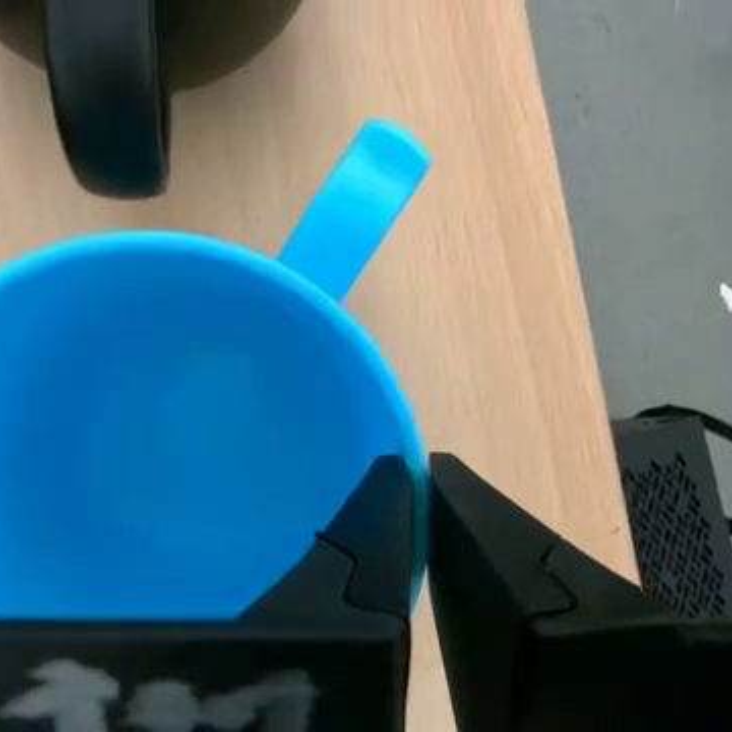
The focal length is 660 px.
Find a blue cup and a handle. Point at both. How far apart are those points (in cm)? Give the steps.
Blue cup: at (137, 409), depth: about 14.4 cm
Handle: at (100, 33), depth: about 10.7 cm
Difference in the image plane: about 6.4 cm
Depth difference = 14.4 - 10.7 = 3.7 cm
Straight-line distance = sqrt(difference in the image plane^2 + depth difference^2) = sqrt(6.4^2 + 3.7^2) = 7.4 cm
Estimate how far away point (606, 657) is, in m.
0.04
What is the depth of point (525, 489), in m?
0.21
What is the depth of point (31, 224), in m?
0.19
